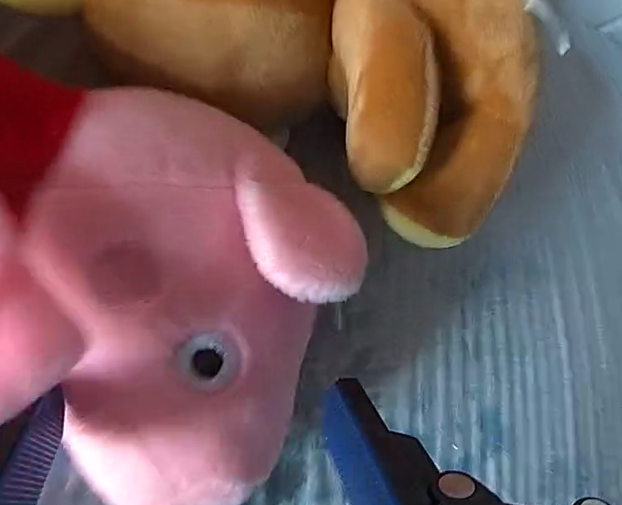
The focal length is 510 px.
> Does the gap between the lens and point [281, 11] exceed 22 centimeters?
No
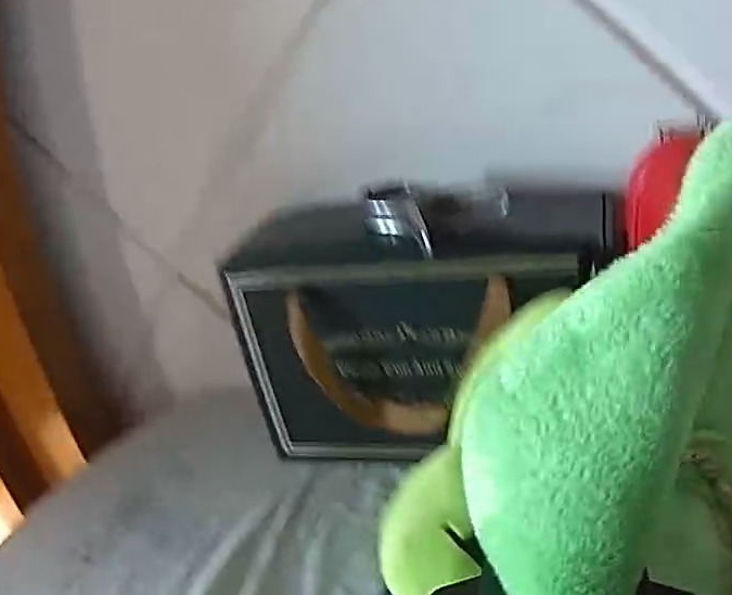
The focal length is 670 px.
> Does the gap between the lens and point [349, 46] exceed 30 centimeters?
Yes
